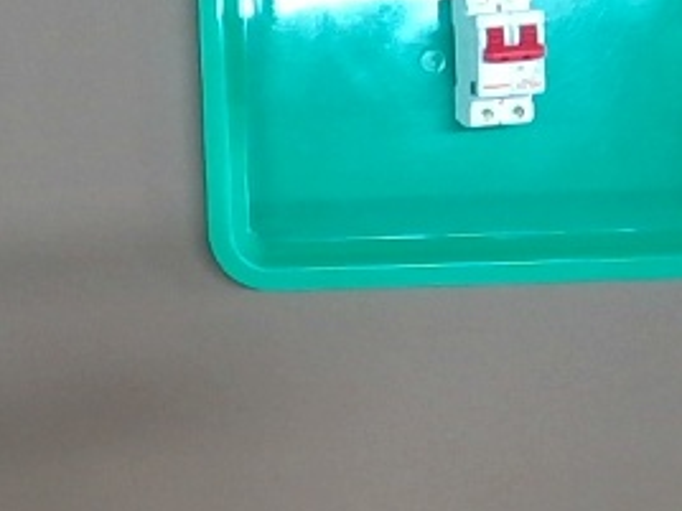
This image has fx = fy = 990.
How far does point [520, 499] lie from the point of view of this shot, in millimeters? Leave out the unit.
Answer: 652
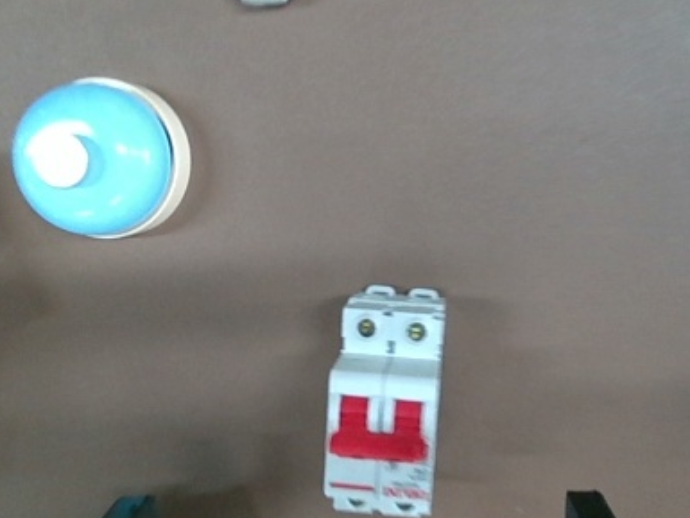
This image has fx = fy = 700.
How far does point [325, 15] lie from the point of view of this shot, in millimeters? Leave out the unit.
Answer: 275
